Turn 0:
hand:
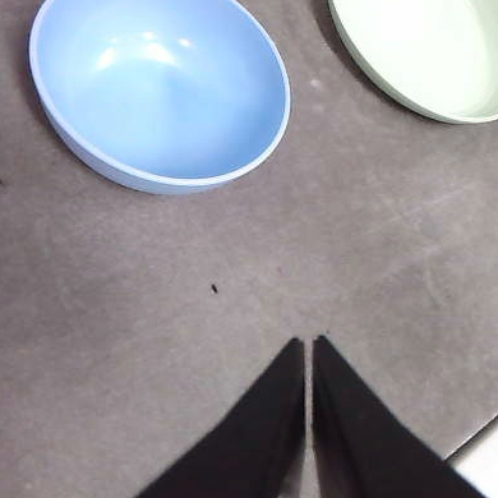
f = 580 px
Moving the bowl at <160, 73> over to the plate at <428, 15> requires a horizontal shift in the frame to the right.
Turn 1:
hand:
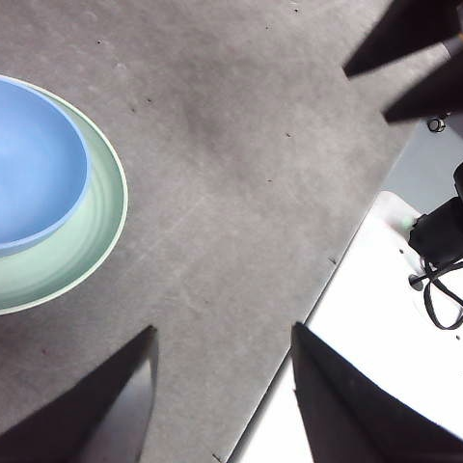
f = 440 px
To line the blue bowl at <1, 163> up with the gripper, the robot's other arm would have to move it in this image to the right.
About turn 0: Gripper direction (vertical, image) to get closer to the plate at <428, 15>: up.
